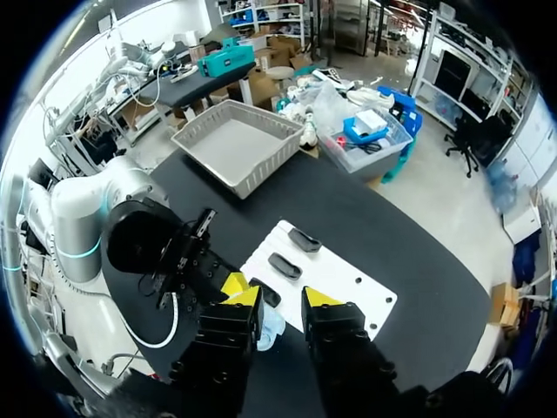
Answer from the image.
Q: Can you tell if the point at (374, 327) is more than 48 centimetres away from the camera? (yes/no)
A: No.
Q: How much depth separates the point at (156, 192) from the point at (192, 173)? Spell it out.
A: Twenty-eight centimetres.
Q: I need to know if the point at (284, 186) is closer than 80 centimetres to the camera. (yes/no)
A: Yes.
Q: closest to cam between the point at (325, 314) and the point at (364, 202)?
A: The point at (325, 314).
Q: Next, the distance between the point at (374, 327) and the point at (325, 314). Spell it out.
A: Twenty-nine centimetres.
